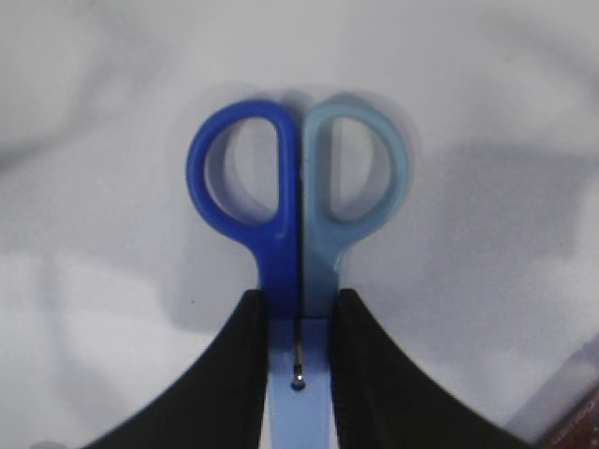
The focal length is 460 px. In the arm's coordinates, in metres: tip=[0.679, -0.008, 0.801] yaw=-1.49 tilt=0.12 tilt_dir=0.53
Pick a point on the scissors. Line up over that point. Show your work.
Scissors: at (299, 207)
Spot straight below the gripper: (296, 303)
Gap right in the picture ≈ 0.001 m
Gap up in the picture ≈ 0.027 m
Picture right, in the arm's axes = (cos(yaw), sin(yaw)) = (cos(-1.49), sin(-1.49)) = (0.081, -0.997)
Picture up, in the arm's axes = (-sin(yaw), cos(yaw)) = (0.997, 0.081)
Move = gap right · picture right + gap up · picture up = 0.001 · (0.081, -0.997) + 0.027 · (0.997, 0.081) = (0.027, 0.001) m
Target = tip + move = (0.679, -0.008) + (0.027, 0.001) = (0.706, -0.007) m
Distance to move = √(0.027² + 0.001²) = 0.027 m
Lined up before moving (within 0.02 m)? 0.027 ≥ 0.02, so no
